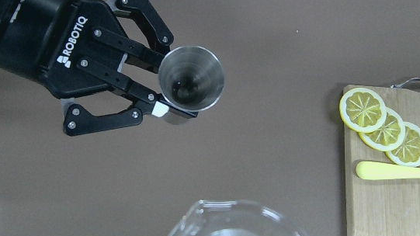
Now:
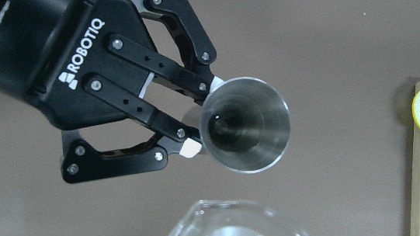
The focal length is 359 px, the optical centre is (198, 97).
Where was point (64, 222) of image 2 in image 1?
[38, 222]
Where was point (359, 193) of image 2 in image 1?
[300, 185]
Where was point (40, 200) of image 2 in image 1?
[17, 203]
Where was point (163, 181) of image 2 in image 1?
[127, 181]
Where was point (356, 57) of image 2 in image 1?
[292, 68]
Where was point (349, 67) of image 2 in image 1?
[287, 77]
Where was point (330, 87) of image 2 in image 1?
[271, 94]
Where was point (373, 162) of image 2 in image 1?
[310, 157]
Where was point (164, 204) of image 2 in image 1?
[128, 202]
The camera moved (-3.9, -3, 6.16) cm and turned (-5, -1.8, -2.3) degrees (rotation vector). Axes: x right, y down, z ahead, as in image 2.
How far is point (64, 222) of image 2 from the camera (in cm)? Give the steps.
Same point in image 1: (38, 222)
Lens distortion: small
Without the rotation = (38, 222) rotated by (5, 1.8, 2.3) degrees = (51, 180)
Shift in y = 180 - 222 = -42 px
Pixels from centre = 180 - 97 = 83 px
Depth = (focal length * move down - pixels from centre * move ahead) / shift = (359 * (-3) - 83 * 6.16) / (-42) = (-1077 - 511.28) / (-42) = -1588.28 / (-42) = 37.8 cm
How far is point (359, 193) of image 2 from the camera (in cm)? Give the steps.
Same point in image 1: (300, 185)
Lens distortion: small
Without the rotation = (300, 185) rotated by (5, 1.8, 2.3) degrees = (307, 157)
Shift in x = 307 - 359 = -52 px
Pixels from centre = 307 - 198 = 109 px
Depth = (focal length * move right - pixels from centre * move ahead) / shift = (359 * (-3.9) - 109 * 6.16) / (-52) = (-1400.1 - 671.44) / (-52) = -2071.54 / (-52) = 39.8 cm
